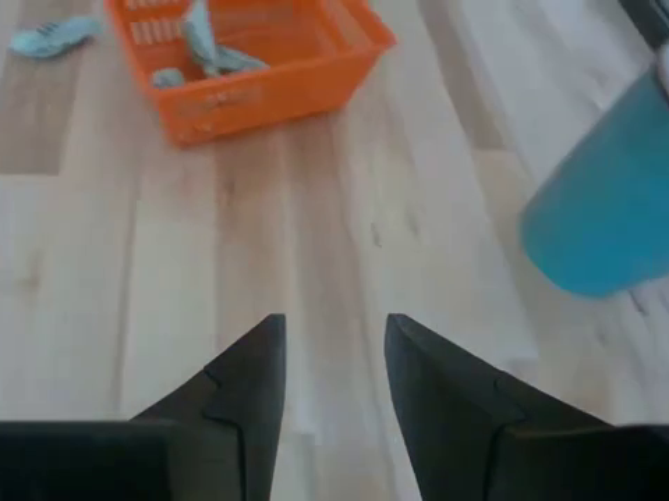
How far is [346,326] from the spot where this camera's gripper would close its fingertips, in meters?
0.131

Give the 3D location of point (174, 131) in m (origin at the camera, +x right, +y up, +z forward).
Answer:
(-0.090, 0.067, 0.248)

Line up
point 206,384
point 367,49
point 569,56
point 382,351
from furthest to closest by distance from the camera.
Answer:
point 569,56, point 367,49, point 382,351, point 206,384

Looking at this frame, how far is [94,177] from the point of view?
0.805ft

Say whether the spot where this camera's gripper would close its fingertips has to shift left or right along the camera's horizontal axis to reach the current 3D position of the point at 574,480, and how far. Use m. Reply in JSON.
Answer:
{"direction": "right", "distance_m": 0.023}

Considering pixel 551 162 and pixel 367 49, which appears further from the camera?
pixel 551 162

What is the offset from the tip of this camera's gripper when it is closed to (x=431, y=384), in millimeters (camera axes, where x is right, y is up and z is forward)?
(16, -4, -29)

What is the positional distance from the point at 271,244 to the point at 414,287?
0.276 ft

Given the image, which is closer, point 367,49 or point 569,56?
point 367,49

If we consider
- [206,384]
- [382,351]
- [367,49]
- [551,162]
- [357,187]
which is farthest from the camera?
[551,162]

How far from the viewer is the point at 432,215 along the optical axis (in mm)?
288

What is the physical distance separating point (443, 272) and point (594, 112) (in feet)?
0.708

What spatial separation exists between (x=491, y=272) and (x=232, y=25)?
0.242 meters

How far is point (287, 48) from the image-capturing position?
0.330 m

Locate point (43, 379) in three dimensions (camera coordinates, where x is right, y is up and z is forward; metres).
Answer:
(-0.130, -0.058, 0.191)

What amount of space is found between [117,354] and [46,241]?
0.073 m

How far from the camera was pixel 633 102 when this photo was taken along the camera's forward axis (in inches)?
8.36

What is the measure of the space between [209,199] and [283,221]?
0.044 m

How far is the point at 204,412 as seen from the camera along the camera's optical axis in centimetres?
5.9

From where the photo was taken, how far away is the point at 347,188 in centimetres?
28.3

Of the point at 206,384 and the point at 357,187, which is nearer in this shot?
the point at 206,384

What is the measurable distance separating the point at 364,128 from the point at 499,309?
0.475ft

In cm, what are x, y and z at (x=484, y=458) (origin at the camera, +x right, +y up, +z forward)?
(2.1, -2.9, 6.4)

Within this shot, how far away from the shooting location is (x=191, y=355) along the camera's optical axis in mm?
212

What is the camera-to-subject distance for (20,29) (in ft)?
0.938

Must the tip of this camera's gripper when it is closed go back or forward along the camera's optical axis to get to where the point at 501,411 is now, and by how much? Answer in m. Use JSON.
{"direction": "back", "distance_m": 0.046}

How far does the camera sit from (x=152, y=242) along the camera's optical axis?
23.5 centimetres
